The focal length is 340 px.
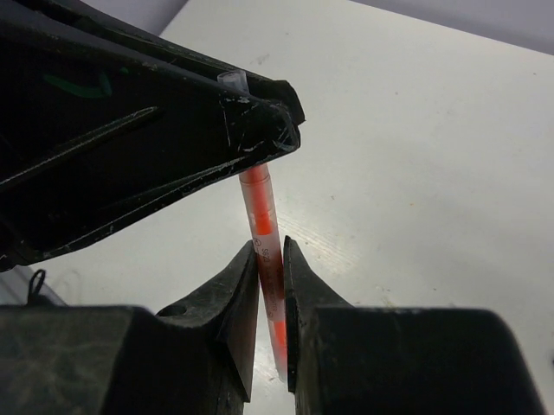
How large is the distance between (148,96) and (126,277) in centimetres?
50.7

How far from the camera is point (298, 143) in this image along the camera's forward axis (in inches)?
3.88

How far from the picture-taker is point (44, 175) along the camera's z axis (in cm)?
9.3

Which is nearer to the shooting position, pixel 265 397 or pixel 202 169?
pixel 202 169

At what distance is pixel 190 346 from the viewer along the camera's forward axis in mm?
47

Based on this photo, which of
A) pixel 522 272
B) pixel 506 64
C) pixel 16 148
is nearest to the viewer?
pixel 16 148

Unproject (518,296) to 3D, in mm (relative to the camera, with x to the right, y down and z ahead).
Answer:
(275, 107, 394)

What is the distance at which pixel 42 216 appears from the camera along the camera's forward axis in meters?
0.09

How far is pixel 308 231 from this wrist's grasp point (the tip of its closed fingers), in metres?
0.34

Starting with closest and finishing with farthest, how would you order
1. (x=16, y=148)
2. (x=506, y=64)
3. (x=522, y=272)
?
(x=16, y=148) → (x=522, y=272) → (x=506, y=64)

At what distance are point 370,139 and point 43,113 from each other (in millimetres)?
465

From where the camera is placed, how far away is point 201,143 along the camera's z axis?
9.5 centimetres

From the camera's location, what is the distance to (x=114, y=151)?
94 mm

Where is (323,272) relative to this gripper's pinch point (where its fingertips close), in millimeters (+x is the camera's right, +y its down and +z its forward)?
(58, 72, 308)

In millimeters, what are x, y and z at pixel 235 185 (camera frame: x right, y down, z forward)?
(-76, -32, 535)

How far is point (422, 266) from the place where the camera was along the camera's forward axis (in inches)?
16.93

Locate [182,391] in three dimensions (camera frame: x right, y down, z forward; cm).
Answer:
(-1.6, 2.9, 5.2)

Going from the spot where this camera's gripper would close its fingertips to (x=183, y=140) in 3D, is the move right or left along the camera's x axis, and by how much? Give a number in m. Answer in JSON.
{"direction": "left", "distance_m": 0.022}

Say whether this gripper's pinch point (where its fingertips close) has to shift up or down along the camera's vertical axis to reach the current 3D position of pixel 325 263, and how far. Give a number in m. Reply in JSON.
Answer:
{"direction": "down", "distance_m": 0.059}

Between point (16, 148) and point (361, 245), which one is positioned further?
point (361, 245)

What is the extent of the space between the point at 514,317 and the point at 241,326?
42.0cm

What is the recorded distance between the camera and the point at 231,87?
0.09 meters

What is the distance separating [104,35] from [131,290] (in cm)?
49.7

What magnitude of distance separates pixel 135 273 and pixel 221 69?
498mm

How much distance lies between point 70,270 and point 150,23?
511 millimetres

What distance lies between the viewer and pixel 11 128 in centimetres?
9.0

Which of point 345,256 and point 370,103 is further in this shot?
point 370,103
